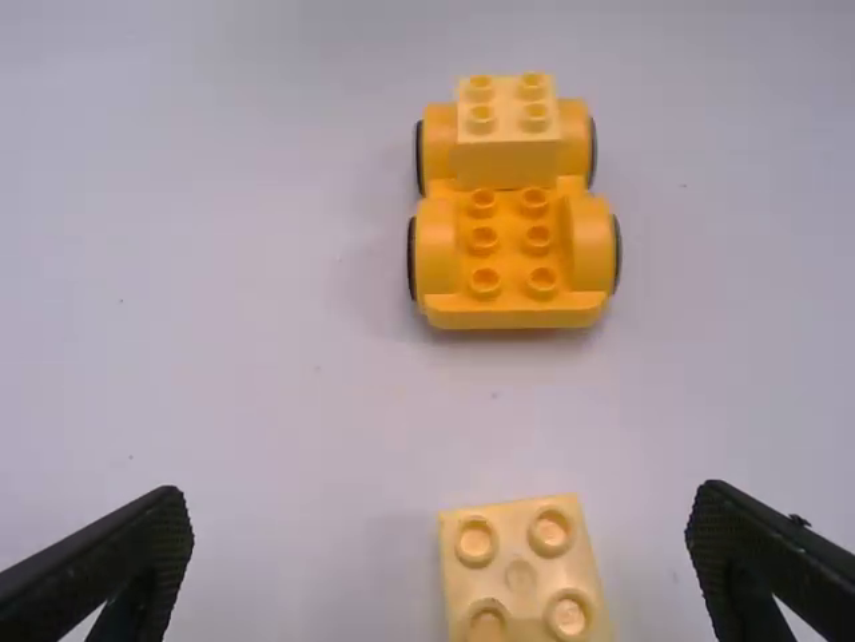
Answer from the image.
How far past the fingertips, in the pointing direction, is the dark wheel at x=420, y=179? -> About 4.7 in.
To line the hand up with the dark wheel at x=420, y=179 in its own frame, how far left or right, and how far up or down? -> Move the gripper 0.3 in left and 1.5 in up.
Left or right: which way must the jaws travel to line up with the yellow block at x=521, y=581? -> Hmm, right.
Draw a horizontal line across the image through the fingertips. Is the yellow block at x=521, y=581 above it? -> No.
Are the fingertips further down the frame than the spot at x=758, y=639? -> No.
